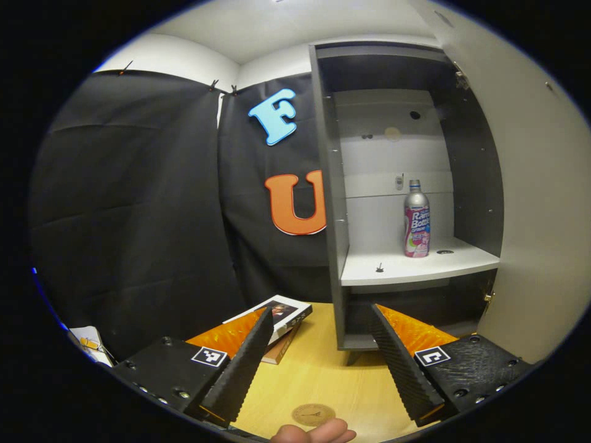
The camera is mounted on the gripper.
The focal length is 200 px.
camera range to the point at (221, 343) (inches): 3
farther from viewpoint the point at (181, 217) vs the point at (449, 214): point at (181, 217)
the point at (398, 315) → the point at (181, 217) length (inches): 33
the point at (333, 96) depth from viewpoint (inches): 21
